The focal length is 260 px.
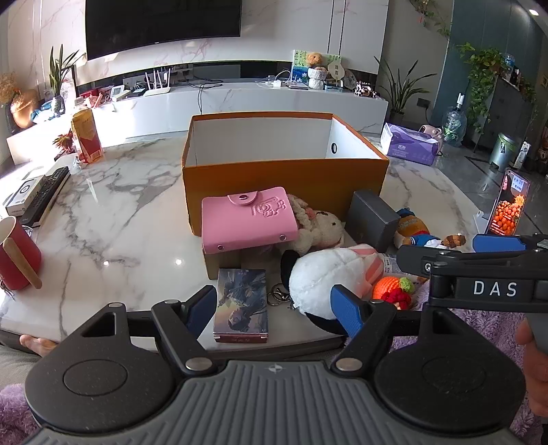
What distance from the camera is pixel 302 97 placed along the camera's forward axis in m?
1.675

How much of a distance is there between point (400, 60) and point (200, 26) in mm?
1688

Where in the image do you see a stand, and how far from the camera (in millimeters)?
(482, 223), 428 millimeters

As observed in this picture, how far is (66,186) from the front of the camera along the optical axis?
17.59 inches

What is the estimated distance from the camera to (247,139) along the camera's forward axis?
49.3 cm

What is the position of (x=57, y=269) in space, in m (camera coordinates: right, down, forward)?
(-0.336, 0.062, 0.285)

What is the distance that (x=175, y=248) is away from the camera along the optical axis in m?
0.345

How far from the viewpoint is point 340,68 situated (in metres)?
1.692

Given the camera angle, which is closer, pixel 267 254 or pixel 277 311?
pixel 277 311

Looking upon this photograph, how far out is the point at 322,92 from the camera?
1.662m

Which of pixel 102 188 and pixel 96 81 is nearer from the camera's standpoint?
pixel 102 188

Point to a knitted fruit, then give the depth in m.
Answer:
(393, 291), 0.230 m

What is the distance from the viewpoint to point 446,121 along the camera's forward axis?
202.4 cm

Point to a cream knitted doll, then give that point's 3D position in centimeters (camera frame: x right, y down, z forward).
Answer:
(320,231), at (5.7, 0.2, 31.8)

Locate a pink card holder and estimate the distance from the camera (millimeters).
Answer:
(248, 219), 271 millimeters

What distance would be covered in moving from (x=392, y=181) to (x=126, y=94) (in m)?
1.914

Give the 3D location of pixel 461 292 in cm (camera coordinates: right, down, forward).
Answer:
(9.2, 3.1, 9.9)

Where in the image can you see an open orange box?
[284,185]

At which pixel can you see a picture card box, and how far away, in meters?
(241, 304), 0.258 meters

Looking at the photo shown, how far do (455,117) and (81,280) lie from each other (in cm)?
290.9

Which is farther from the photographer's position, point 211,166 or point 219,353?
point 211,166

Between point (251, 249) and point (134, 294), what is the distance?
0.162m

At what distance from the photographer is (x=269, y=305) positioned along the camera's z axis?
0.944 ft
